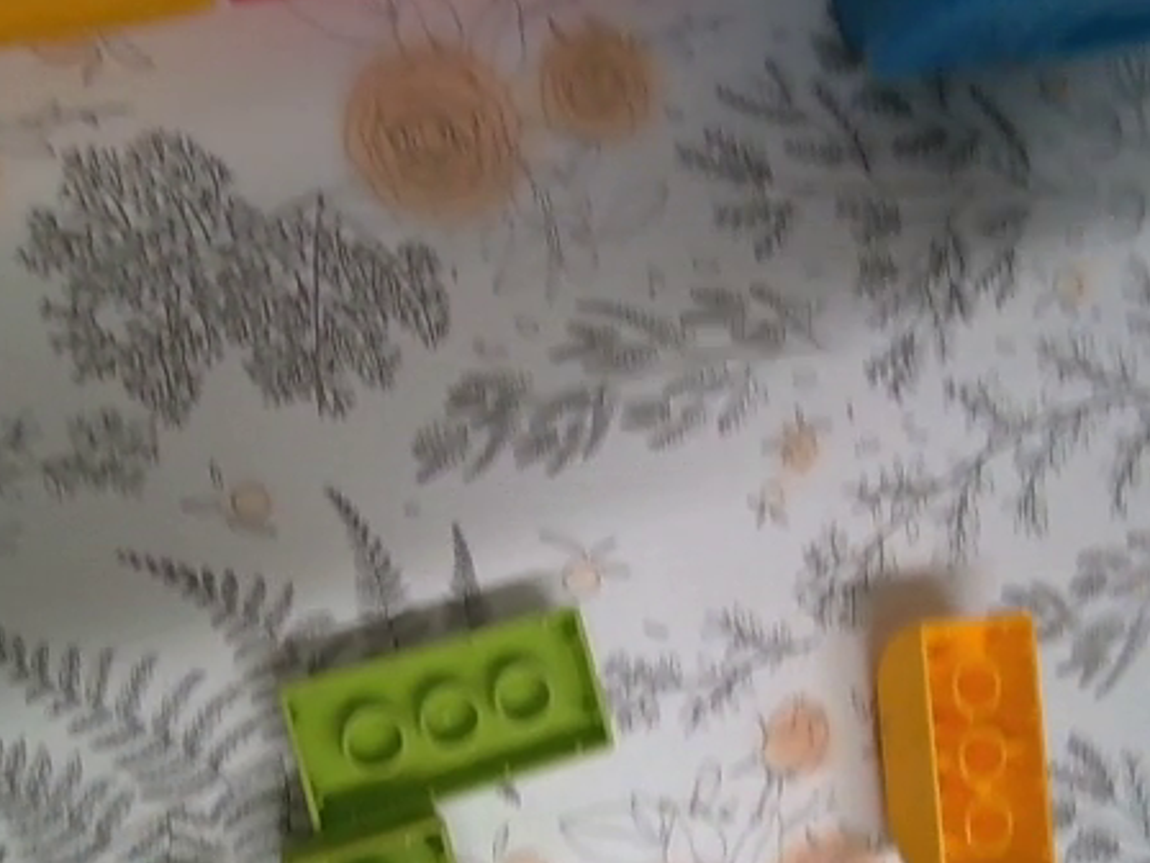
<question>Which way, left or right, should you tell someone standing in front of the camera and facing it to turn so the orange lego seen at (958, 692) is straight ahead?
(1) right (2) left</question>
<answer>2</answer>
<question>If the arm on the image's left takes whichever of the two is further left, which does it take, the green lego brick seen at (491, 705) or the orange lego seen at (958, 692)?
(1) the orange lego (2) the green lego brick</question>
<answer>2</answer>
